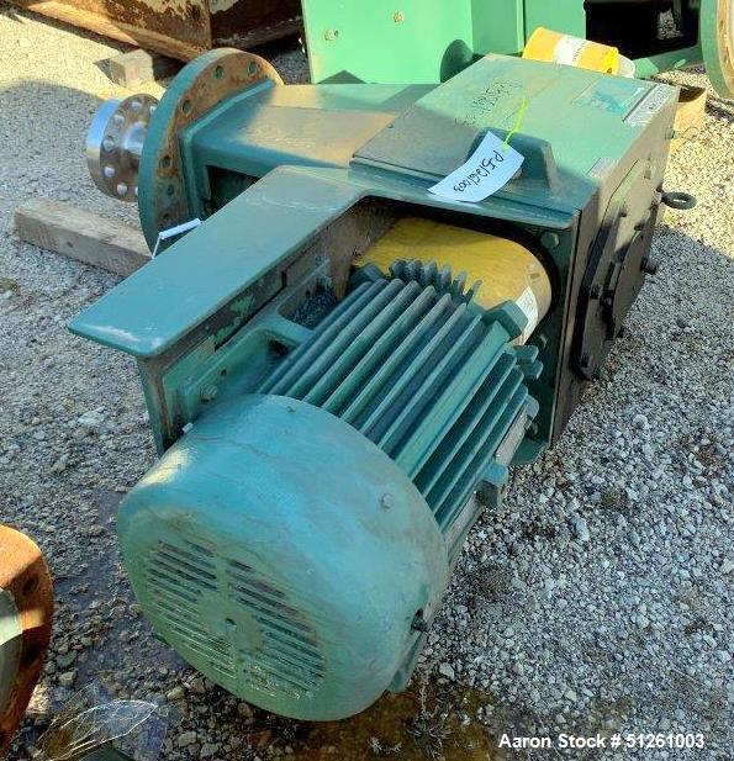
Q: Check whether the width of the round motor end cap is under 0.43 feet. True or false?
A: False.
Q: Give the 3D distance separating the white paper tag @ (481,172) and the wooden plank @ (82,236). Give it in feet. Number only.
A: 3.4
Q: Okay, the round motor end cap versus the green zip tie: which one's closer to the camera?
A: round motor end cap
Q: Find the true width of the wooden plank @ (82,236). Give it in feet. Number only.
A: 0.3
